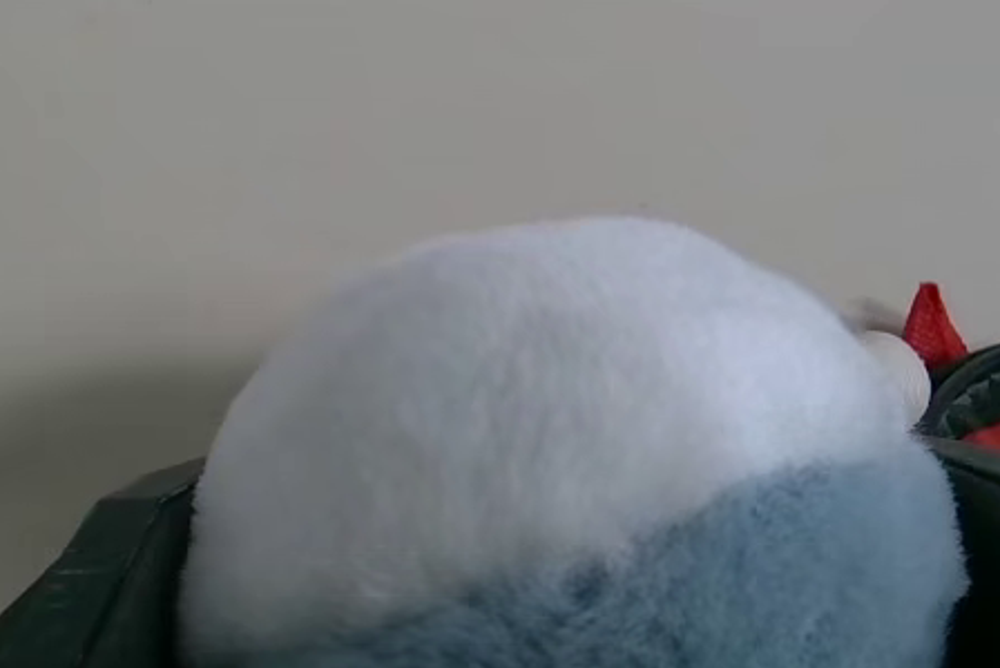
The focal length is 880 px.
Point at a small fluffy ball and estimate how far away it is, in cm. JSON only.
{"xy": [561, 550], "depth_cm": 6.2}
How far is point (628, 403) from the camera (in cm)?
6.5
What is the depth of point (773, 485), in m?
0.066
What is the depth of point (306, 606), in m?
0.065
